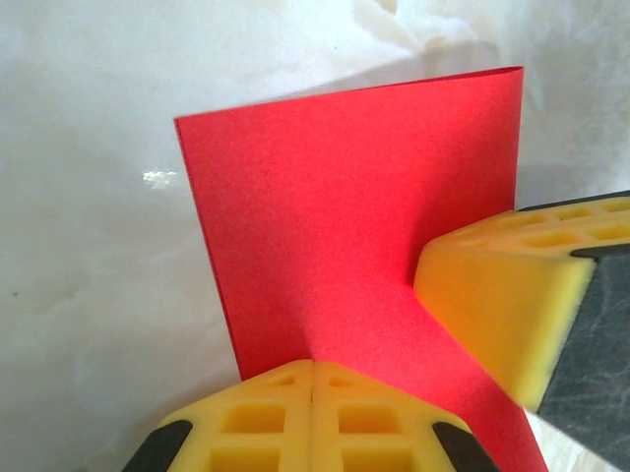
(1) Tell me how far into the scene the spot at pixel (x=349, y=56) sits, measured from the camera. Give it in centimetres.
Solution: 8.2 centimetres
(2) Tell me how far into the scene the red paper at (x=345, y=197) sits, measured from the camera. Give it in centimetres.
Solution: 8.6 centimetres
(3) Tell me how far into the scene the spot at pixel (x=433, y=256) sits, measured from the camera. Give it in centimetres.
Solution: 9.3 centimetres
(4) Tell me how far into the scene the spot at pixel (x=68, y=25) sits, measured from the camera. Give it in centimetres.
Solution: 5.6 centimetres
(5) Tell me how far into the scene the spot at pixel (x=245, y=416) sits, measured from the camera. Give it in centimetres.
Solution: 7.3 centimetres
